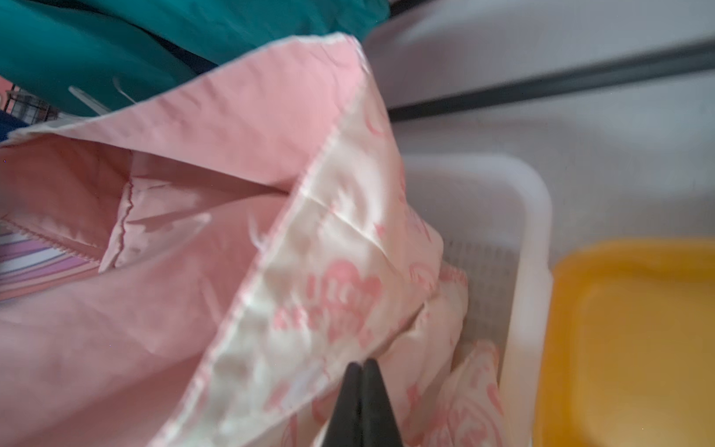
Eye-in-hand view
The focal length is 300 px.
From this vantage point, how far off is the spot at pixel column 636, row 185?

Approx. 21.3 cm.

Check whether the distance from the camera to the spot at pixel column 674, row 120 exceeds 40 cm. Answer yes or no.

No.

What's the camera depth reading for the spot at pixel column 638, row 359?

Approx. 19.7 cm.

